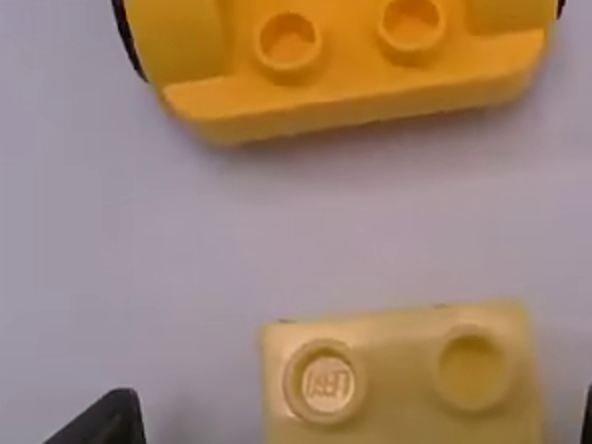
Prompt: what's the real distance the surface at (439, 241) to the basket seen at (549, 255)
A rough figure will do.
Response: not visible

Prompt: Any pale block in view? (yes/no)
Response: yes

